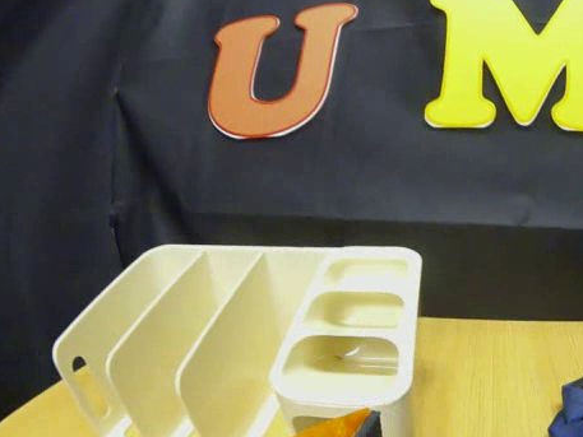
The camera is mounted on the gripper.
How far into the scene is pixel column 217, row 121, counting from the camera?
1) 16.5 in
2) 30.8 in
2

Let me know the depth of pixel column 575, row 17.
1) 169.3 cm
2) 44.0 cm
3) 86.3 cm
2

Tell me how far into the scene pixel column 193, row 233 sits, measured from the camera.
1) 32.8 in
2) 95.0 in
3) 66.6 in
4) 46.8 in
1

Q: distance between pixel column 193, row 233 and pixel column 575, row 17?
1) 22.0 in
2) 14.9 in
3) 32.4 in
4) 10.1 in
3

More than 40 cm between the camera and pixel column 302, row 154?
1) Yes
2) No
1

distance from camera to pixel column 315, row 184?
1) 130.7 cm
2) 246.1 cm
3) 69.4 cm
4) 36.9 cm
3

